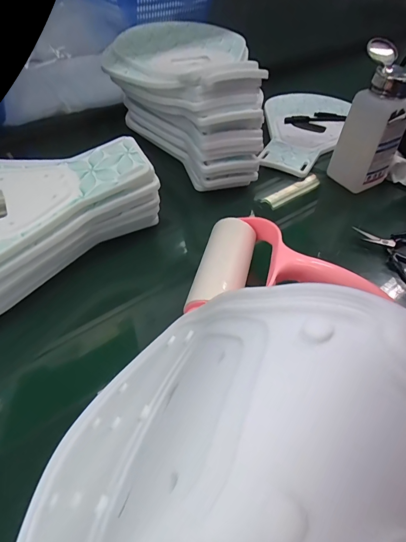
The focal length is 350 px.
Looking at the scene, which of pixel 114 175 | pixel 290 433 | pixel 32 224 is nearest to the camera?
pixel 290 433

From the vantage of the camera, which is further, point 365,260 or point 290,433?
point 365,260

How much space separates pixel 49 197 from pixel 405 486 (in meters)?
0.31

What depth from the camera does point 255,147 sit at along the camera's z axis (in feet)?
1.24

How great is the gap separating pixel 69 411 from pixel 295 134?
0.76 meters

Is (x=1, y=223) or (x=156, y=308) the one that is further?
(x=156, y=308)

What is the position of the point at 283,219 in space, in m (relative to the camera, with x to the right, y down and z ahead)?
(0.114, -0.074, 0.489)

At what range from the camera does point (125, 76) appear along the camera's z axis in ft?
1.36

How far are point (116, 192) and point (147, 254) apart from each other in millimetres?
116

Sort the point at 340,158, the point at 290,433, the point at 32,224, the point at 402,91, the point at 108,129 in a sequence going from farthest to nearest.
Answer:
the point at 108,129
the point at 340,158
the point at 402,91
the point at 32,224
the point at 290,433

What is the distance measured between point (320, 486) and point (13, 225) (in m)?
0.28

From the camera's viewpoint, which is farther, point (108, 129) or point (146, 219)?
point (108, 129)

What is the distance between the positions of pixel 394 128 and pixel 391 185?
8.8 cm

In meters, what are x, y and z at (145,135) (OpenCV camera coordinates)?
(-0.081, -0.191, 0.487)

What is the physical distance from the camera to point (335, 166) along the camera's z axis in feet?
1.41

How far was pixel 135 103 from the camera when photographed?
0.46m

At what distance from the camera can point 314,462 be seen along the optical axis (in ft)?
0.22

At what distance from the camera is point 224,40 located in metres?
0.47

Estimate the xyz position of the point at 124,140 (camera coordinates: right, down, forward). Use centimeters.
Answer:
(-7.8, -12.9, 34.2)

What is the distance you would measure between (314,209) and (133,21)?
60.5cm

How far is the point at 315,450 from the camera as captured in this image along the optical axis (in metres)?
0.07

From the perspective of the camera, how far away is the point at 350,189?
0.43 m

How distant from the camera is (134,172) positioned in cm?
30.9
